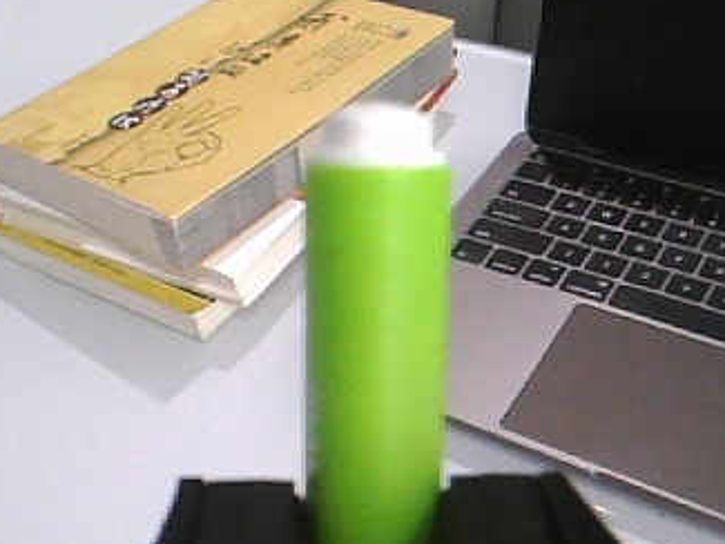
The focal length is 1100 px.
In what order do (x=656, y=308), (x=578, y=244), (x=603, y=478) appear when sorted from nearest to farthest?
(x=603, y=478)
(x=656, y=308)
(x=578, y=244)

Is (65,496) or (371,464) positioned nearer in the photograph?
(371,464)

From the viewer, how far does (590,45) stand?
1.869 feet

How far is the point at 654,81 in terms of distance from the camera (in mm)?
561

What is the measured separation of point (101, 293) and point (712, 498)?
0.290m

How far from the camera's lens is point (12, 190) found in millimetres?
542

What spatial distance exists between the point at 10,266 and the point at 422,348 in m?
0.491

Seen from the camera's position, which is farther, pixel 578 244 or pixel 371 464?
pixel 578 244

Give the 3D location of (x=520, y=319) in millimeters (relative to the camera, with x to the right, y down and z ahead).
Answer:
(71, 21, 492)

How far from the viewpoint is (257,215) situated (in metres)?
0.508

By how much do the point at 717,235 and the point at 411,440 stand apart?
458mm

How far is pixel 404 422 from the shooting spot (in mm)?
104

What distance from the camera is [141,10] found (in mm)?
770

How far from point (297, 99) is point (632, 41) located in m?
0.173

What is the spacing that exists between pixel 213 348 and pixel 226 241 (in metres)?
0.049

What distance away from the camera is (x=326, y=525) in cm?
10.7

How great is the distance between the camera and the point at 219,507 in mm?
105

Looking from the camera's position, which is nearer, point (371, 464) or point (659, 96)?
point (371, 464)

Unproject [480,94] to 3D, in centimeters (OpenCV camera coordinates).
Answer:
(7.1, -10.7, 66.0)

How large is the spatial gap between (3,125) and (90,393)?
5.88 inches

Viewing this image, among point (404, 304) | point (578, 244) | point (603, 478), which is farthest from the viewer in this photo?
point (578, 244)

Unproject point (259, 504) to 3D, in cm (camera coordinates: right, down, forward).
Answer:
(-1.0, 2.2, 10.6)

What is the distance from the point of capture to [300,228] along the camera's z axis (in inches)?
20.64
